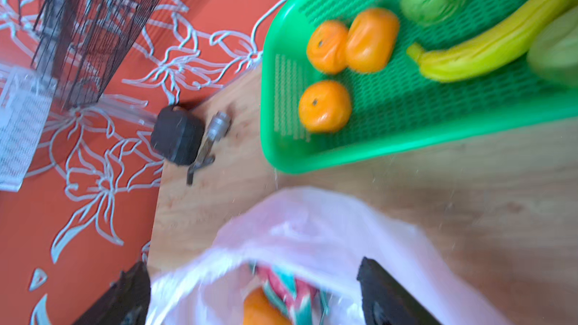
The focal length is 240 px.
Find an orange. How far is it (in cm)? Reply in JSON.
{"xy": [325, 101], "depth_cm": 33.6}
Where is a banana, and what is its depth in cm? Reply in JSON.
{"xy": [472, 59], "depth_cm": 24.0}
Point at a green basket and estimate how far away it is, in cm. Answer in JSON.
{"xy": [412, 112], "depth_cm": 29.6}
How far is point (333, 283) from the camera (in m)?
0.170
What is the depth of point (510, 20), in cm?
22.3
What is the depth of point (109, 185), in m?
0.783
